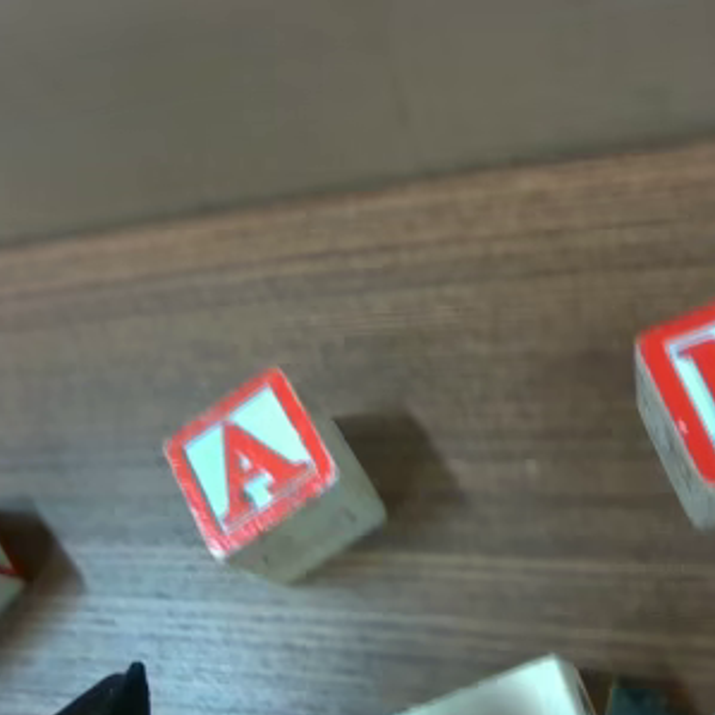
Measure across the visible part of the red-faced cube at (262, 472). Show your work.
True span ~ 4.0 cm
Endpoints: (218, 404), (321, 562)
Span in the image = sqrt((321 - 218)**2 + (562 - 404)**2) = 189 px
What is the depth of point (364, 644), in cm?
16.2
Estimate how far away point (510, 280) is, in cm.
18.2
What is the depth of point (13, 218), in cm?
23.5
